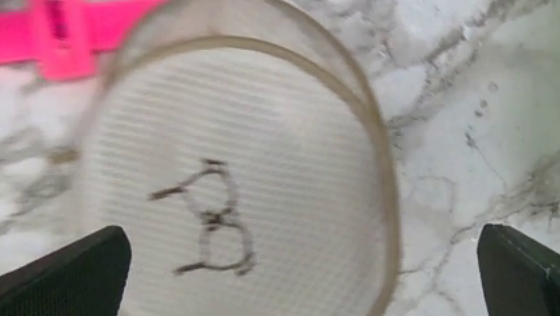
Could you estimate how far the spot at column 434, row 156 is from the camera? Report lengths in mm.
Approximately 340 mm.
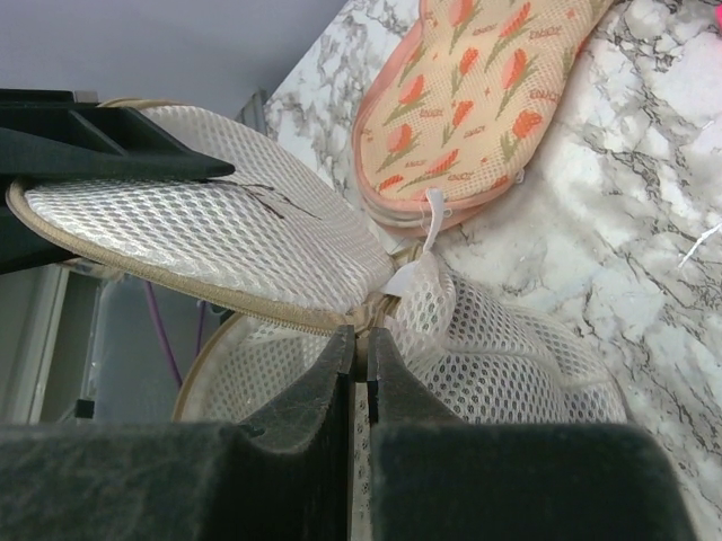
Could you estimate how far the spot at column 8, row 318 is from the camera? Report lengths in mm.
Approximately 2142 mm.
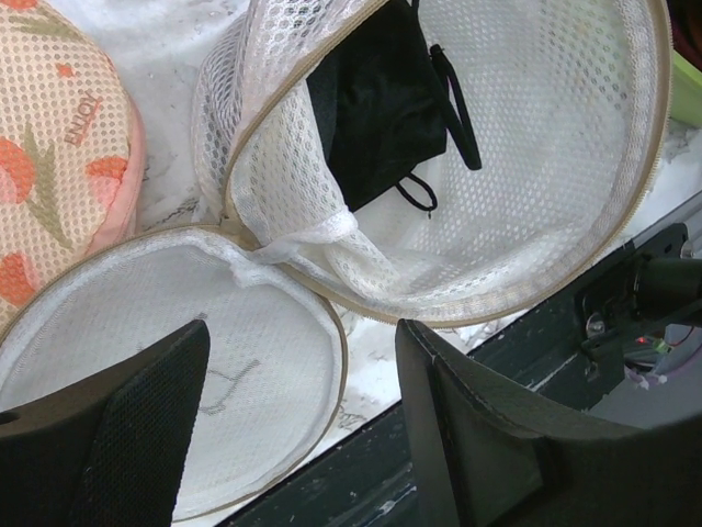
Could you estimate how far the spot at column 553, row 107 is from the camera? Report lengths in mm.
Approximately 222 mm.
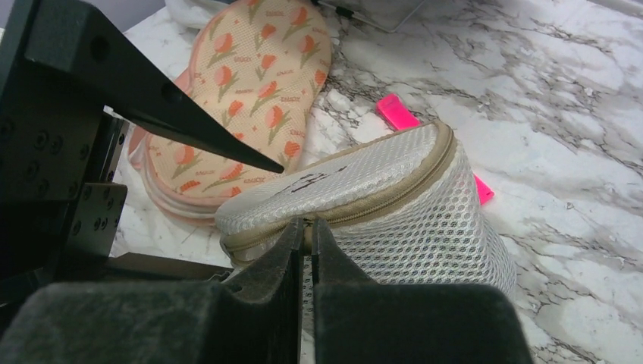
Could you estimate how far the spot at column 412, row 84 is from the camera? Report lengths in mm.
Approximately 401 mm.
